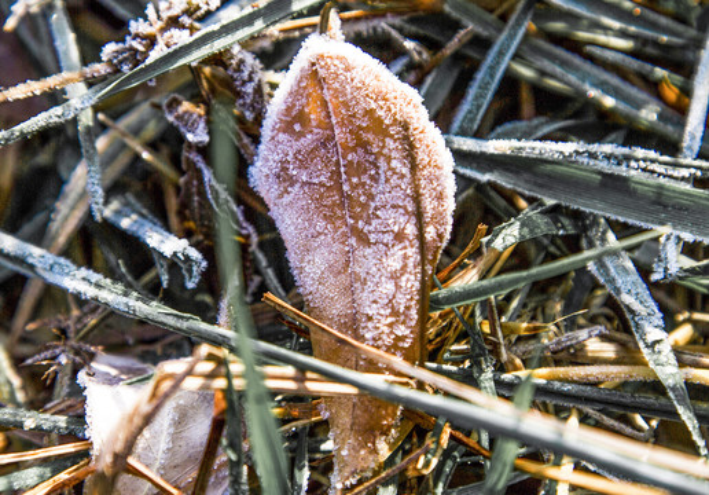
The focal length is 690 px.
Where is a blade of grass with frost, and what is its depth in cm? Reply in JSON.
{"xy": [590, 156], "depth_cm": 10.4}
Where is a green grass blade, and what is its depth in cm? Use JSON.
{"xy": [529, 275], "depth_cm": 8.0}
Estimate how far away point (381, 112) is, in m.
0.091
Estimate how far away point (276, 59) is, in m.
0.114
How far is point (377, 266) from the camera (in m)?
0.092
